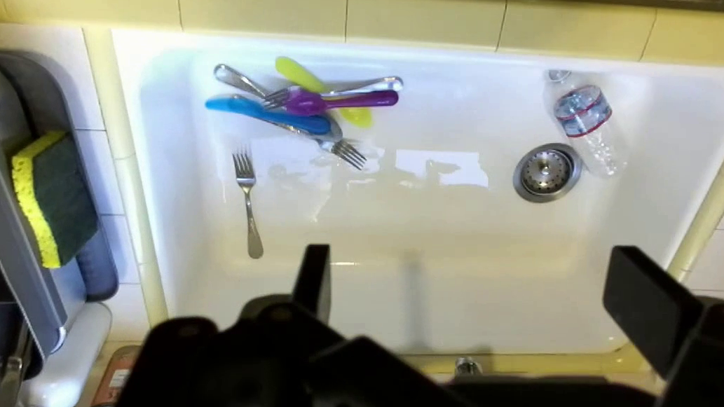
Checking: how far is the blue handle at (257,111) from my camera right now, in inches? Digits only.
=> 28.3
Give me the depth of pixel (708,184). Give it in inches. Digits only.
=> 27.9
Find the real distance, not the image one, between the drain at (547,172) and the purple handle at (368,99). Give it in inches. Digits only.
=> 12.7
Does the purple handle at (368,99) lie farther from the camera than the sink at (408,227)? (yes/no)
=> no
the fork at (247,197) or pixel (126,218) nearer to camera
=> pixel (126,218)
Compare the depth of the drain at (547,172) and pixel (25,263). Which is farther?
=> drain at (547,172)
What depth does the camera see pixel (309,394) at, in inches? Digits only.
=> 3.9
